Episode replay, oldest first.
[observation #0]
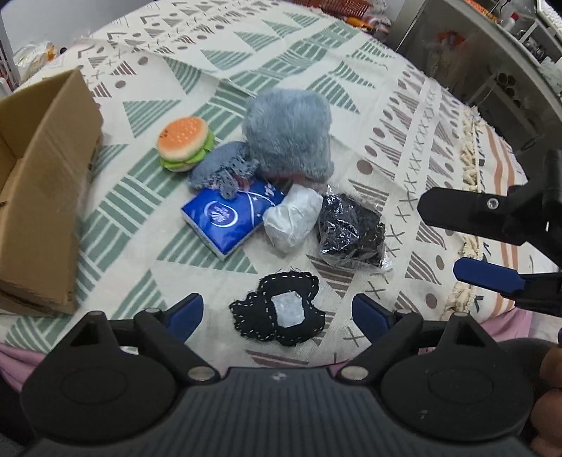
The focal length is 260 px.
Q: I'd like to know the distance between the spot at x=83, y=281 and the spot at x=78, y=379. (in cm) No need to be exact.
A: 16 cm
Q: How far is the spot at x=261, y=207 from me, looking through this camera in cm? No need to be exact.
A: 20 cm
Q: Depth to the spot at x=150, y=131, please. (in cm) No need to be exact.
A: 23 cm
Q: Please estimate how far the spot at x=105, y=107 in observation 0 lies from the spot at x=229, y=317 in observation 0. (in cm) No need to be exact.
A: 29 cm
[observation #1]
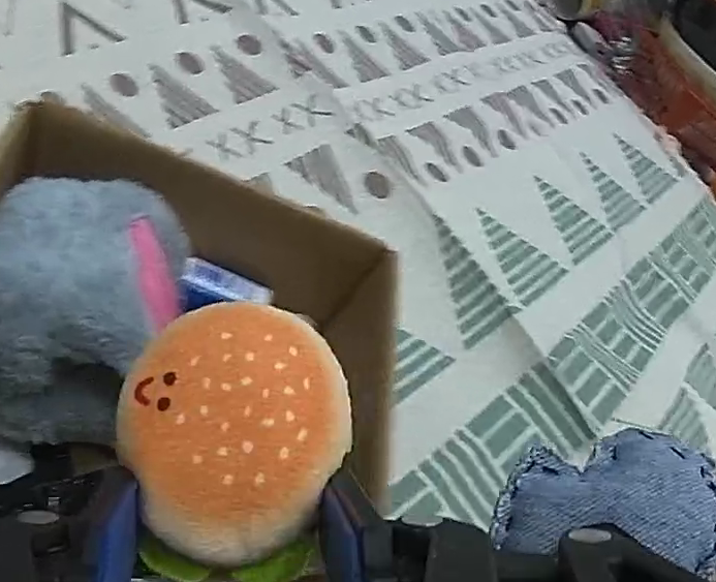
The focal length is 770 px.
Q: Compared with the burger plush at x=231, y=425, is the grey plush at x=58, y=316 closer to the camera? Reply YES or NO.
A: NO
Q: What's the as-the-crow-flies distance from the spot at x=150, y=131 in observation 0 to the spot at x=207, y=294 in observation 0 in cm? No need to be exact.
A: 18 cm
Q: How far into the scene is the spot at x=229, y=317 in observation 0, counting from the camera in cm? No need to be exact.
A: 18 cm
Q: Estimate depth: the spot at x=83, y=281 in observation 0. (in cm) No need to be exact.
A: 16 cm
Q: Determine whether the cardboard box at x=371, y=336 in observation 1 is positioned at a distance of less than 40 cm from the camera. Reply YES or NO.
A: YES
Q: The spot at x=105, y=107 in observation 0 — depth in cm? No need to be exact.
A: 24 cm
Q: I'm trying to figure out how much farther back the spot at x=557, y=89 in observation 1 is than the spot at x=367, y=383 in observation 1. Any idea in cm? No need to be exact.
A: 38 cm
